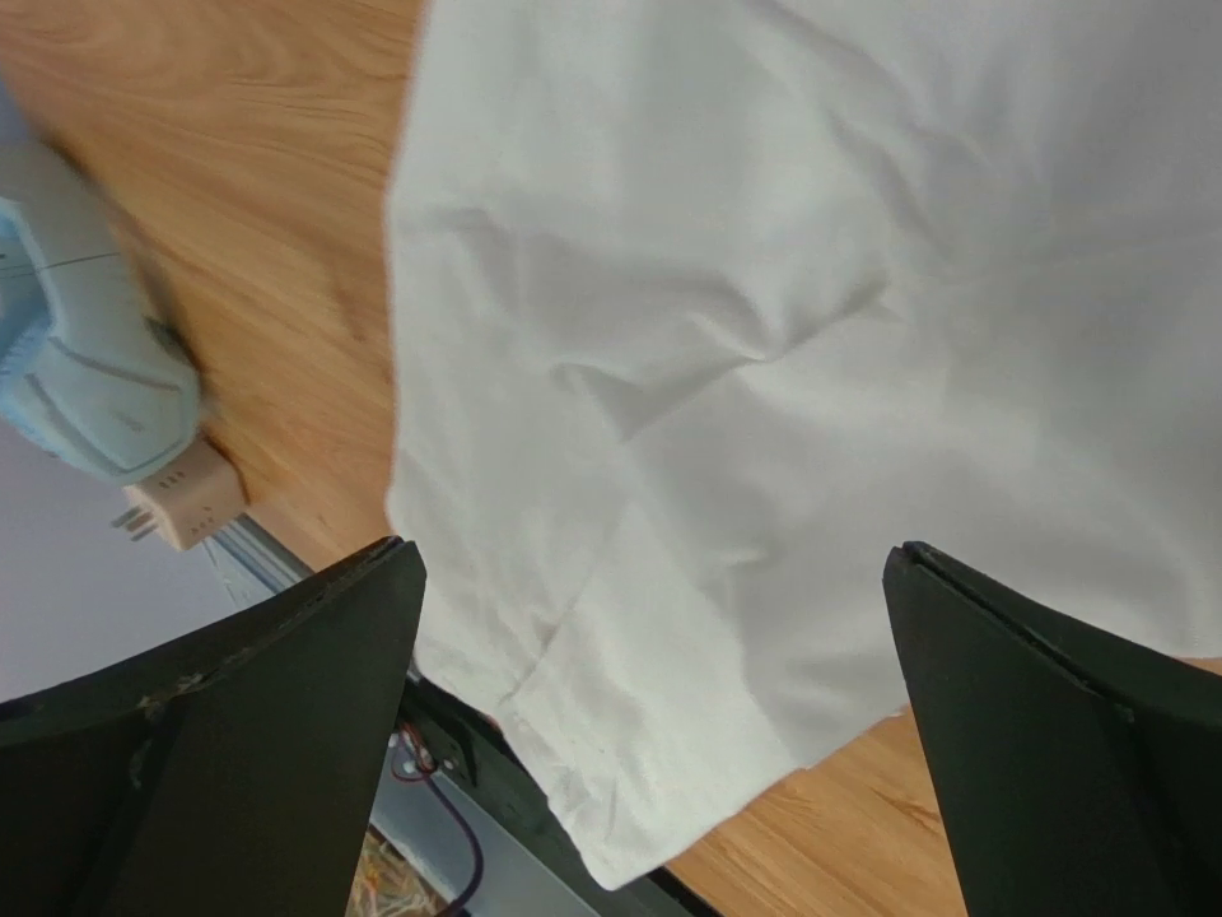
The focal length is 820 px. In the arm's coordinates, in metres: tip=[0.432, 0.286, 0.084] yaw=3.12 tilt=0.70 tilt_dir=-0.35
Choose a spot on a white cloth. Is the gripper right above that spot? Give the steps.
White cloth: at (976, 275)
Where the gripper would land: (837, 382)
Gap right in the picture ≈ 0.025 m
Gap up in the picture ≈ 0.035 m
Picture right, in the arm's axes = (cos(yaw), sin(yaw)) = (cos(3.12), sin(3.12)) = (-1.000, 0.022)
Picture up, in the arm's axes = (-sin(yaw), cos(yaw)) = (-0.022, -1.000)
Move = gap right × picture right + gap up × picture up = 0.025 × (-1.000, 0.022) + 0.035 × (-0.022, -1.000) = (-0.026, -0.034) m
New position = tip + move = (0.432, 0.286) + (-0.026, -0.034) = (0.406, 0.252) m
Distance to move = √((-0.026)² + (-0.034)²) = 0.043 m
Lined up (within 0.02 m)? 0.043 ≥ 0.02, so no
